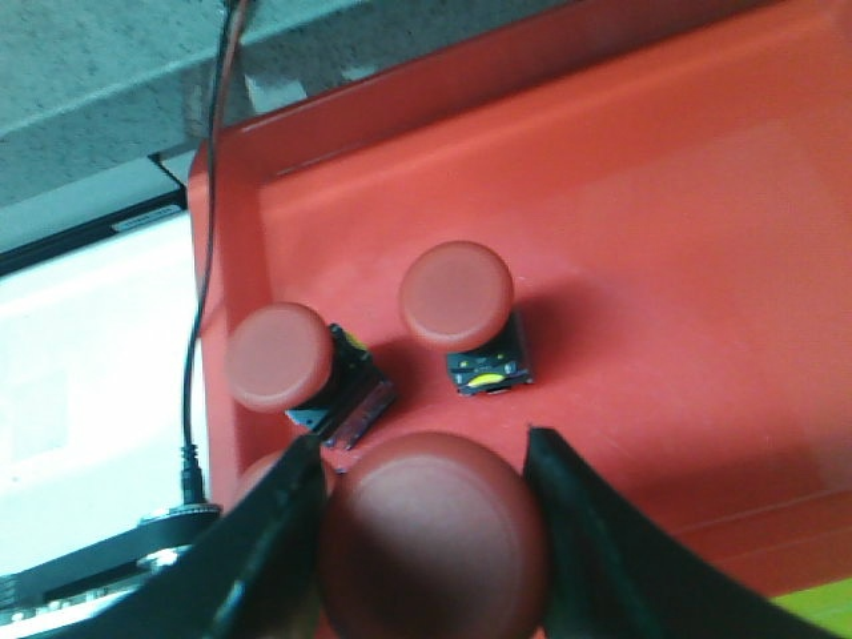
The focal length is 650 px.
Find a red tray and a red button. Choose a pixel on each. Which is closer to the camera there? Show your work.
Red tray: pixel (660, 189), depth ~ 28.7 cm
Red button: pixel (280, 358), depth ~ 21.9 cm
Compare the depths: 21.9 < 28.7
Answer: red button
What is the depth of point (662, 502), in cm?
24.1
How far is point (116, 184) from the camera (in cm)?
33.6
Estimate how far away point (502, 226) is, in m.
0.300
